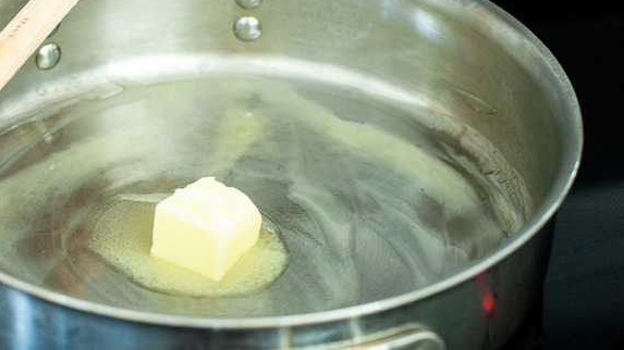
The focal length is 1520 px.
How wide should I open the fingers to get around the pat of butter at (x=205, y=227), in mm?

Roughly 39 mm.

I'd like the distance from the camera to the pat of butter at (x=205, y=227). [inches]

Roughly 23 in.

